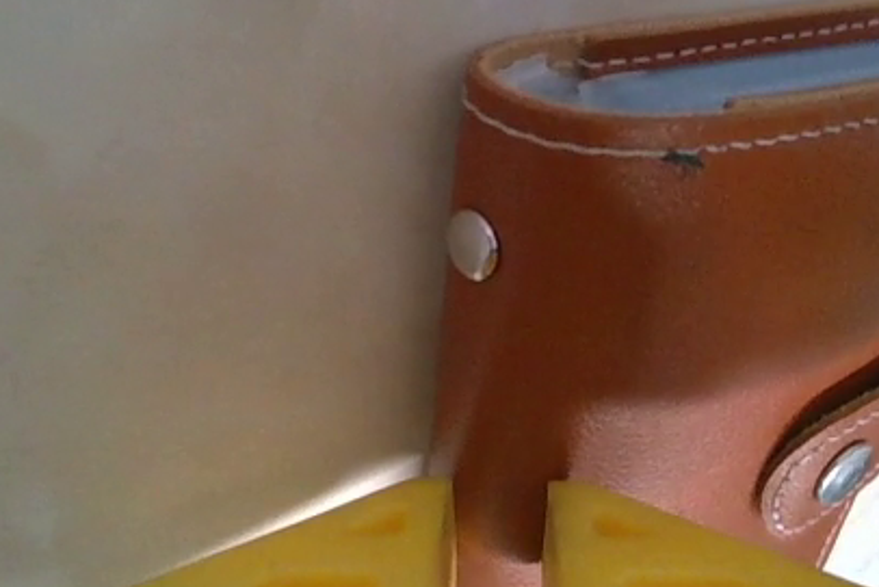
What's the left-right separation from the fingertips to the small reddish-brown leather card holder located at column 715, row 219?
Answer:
It comes to 1.9 cm to the right.
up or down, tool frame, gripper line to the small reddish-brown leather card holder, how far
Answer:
Estimate: 3.8 cm up.
